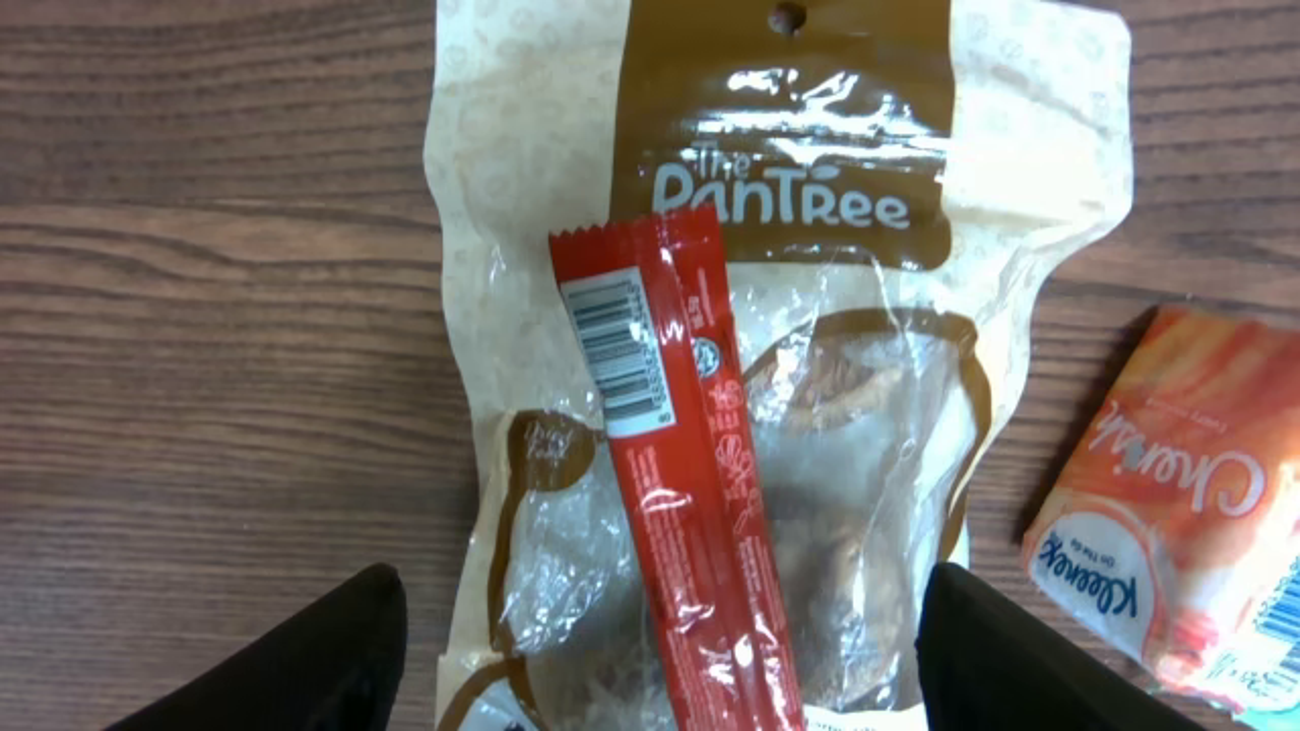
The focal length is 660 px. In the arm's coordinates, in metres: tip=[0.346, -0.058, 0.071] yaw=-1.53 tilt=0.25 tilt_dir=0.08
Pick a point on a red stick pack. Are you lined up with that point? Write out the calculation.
Red stick pack: at (679, 433)
Where the gripper would land: (649, 486)
Offset right in the image ≈ 0.006 m
Offset up in the image ≈ 0.012 m
Image right, in the arm's axes = (cos(yaw), sin(yaw)) = (cos(-1.53), sin(-1.53)) = (0.041, -0.999)
Image up, in the arm's axes = (-sin(yaw), cos(yaw)) = (0.999, 0.041)
Move = offset right × image right + offset up × image up = 0.006 × (0.041, -0.999) + 0.012 × (0.999, 0.041) = (0.012, -0.006) m
Target = tip + move = (0.346, -0.058) + (0.012, -0.006) = (0.358, -0.064) m
Distance to move = √(0.012² + (-0.006)²) = 0.013 m
Lined up (within 0.02 m)? 0.013 < 0.02, so yes
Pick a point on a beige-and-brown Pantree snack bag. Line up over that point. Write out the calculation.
Beige-and-brown Pantree snack bag: at (890, 133)
Where the gripper would land: (649, 486)
Offset right in the image ≈ 0.049 m
Offset up in the image ≈ 0.073 m
Image right, in the arm's axes = (cos(yaw), sin(yaw)) = (cos(-1.53), sin(-1.53)) = (0.041, -0.999)
Image up, in the arm's axes = (-sin(yaw), cos(yaw)) = (0.999, 0.041)
Move = offset right × image right + offset up × image up = 0.049 × (0.041, -0.999) + 0.073 × (0.999, 0.041) = (0.075, -0.046) m
Target = tip + move = (0.346, -0.058) + (0.075, -0.046) = (0.421, -0.104) m
Distance to move = √(0.075² + (-0.046)²) = 0.088 m
Lined up to begin with (within 0.02 m)? 0.088 ≥ 0.02, so no
